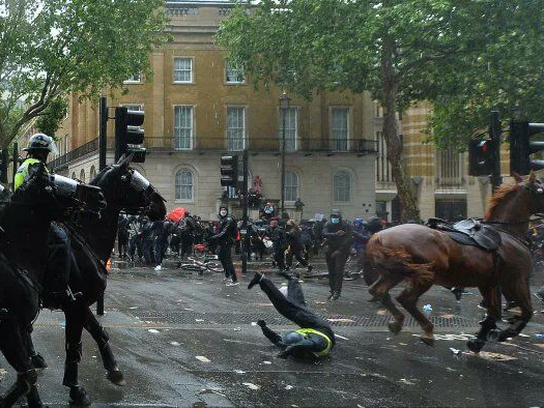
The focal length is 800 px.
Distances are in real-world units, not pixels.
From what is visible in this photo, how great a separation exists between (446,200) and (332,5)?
1259 inches

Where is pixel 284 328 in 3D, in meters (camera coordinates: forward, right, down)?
(11.65, 0.18, 1.83)

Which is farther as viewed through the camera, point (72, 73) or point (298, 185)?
point (298, 185)

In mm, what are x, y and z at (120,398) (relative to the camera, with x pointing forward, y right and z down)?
(7076, -1348, 1731)

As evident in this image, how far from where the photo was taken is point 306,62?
118 feet

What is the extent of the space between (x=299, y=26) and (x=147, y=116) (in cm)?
1782

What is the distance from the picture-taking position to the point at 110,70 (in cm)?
3086

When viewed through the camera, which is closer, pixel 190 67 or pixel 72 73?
pixel 72 73

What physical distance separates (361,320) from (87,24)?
808 inches

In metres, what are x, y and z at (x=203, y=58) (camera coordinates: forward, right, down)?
(50.57, -4.35, -9.27)

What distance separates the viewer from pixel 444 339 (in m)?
11.1

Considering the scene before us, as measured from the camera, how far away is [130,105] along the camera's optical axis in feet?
162

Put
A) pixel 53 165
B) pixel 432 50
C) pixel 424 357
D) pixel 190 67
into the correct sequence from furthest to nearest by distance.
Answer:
pixel 53 165, pixel 190 67, pixel 432 50, pixel 424 357

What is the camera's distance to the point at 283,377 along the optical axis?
808 cm

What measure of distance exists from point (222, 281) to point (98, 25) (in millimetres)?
13386

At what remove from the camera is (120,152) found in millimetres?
11631

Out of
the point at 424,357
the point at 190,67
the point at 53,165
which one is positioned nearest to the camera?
the point at 424,357

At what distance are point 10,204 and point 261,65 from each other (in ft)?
117

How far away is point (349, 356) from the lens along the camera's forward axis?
9.39m

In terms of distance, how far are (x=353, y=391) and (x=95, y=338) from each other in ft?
8.40

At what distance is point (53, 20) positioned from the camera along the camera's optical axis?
29604mm

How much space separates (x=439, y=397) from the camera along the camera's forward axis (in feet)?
24.1

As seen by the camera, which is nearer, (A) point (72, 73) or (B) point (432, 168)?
(A) point (72, 73)
